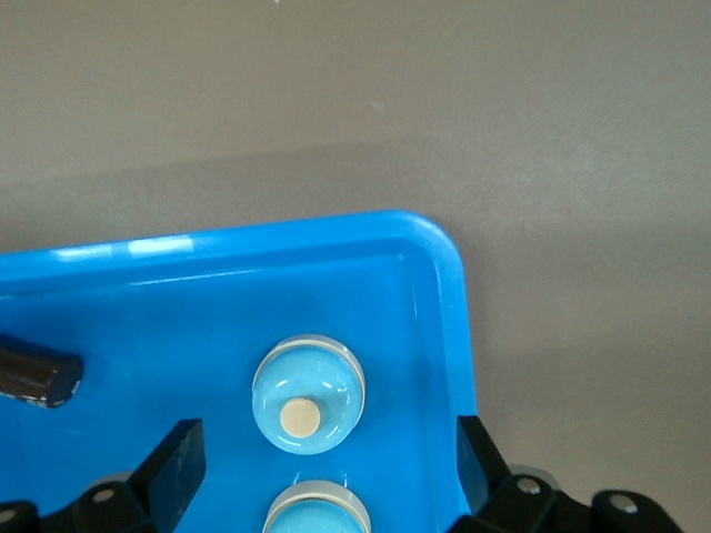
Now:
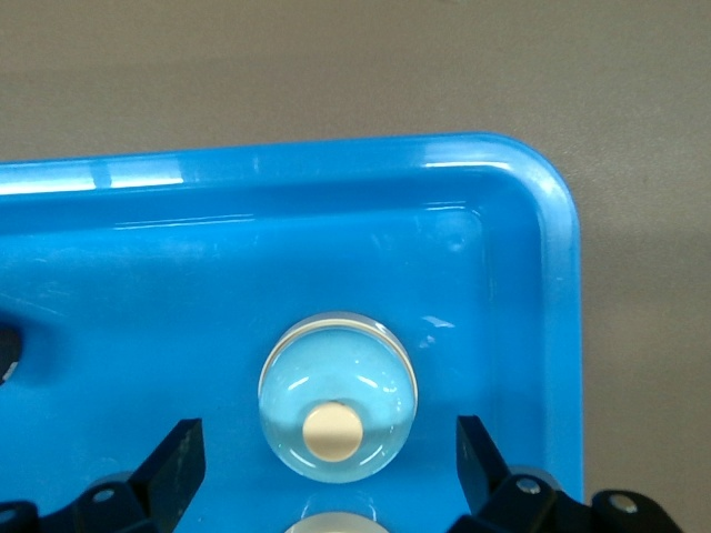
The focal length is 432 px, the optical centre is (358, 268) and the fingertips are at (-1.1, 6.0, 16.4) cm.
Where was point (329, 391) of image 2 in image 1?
[298, 390]
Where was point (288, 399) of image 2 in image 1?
[270, 397]
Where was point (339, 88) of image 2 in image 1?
[300, 174]
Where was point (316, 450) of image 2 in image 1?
[290, 431]
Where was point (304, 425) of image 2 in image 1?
[281, 415]
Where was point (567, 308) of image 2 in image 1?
[458, 324]
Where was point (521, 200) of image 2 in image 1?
[424, 254]
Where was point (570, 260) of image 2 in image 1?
[458, 293]
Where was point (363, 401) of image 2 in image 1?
[321, 396]
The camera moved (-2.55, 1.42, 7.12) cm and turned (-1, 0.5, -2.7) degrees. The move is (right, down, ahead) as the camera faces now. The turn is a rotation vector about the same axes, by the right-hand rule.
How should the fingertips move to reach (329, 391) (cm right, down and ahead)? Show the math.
Same point in image 1: (298, 390)
Lens distortion: small
Without the rotation = (298, 390) rotated by (1, -0.5, 2.7) degrees = (289, 379)
Disparity in x = 289 − 329 = -40 px
Pixels from centre = 289 − 358 = -69 px
Depth = (focal length × move right − pixels from centre × move ahead) / disparity = (432 × (-2.55) − (-69) × 7.12) / (-40) = (-1101.6 − (-491.28)) / (-40) = -610.32 / (-40) = 15.3 cm
Right of the camera = (x − centre x) × depth / focal length = (329 − 358) × 15.3 / 432 = -1.0 cm
Down from the camera = (y − centre y) × depth / focal length = (391 − 268) × 15.3 / 432 = 4.4 cm
Offset = (right, down, depth) − fingertips = (-1.0, 4.4, 15.3) − (-1.1, 6.0, 16.4) = (0.1, -1.6, -1.1) cm
Between the fingers? maybe
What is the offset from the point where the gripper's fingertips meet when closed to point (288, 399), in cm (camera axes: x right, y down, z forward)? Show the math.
Same point in image 1: (270, 397)
Lens distortion: small
Without the rotation = (270, 397) rotated by (1, -0.5, 2.7) degrees = (261, 385)
Disparity in x = 261 − 288 = -27 px
Pixels from centre = 261 − 358 = -97 px
Depth = (focal length × move right − pixels from centre × move ahead) / disparity = (432 × (-2.55) − (-97) × 7.12) / (-27) = (-1101.6 − (-690.64)) / (-27) = -410.96 / (-27) = 15.2 cm
Right of the camera = (x − centre x) × depth / focal length = (288 − 358) × 15.2 / 432 = -2.5 cm
Down from the camera = (y − centre y) × depth / focal length = (399 − 268) × 15.2 / 432 = 4.6 cm
Offset = (right, down, depth) − fingertips = (-2.5, 4.6, 15.2) − (-1.1, 6.0, 16.4) = (-1.4, -1.4, -1.2) cm
Between the fingers? maybe
